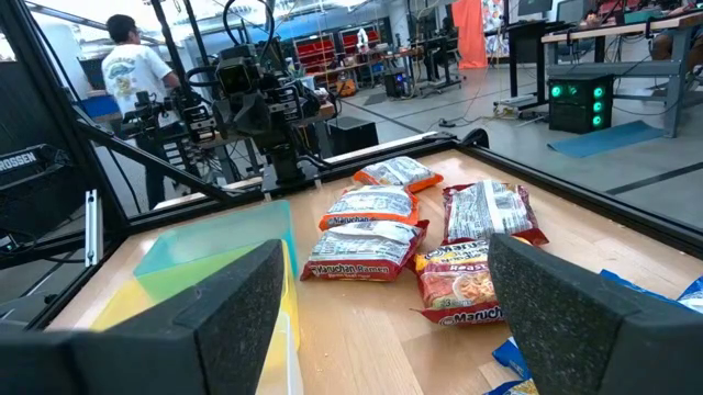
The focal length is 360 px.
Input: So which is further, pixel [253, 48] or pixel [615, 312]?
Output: Pixel [253, 48].
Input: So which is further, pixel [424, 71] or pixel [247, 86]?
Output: Pixel [424, 71].
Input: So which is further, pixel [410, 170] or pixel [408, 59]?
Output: Pixel [408, 59].
